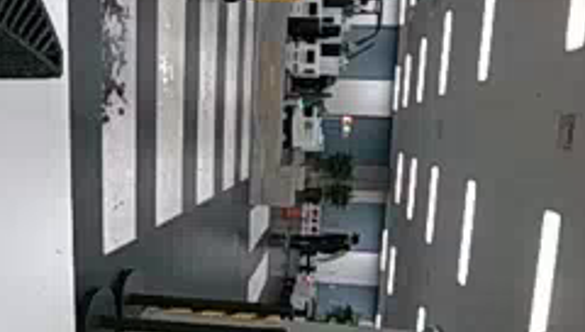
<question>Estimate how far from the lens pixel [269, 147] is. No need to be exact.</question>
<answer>About 7.4 metres.</answer>
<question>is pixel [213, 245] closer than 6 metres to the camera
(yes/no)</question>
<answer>Yes</answer>
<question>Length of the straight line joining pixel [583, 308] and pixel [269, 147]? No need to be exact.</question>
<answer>It's about 4.7 metres.</answer>
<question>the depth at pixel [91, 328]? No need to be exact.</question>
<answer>It's roughly 2.2 metres from the lens.</answer>
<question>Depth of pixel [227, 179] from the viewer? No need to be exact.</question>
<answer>Approximately 5.2 metres.</answer>
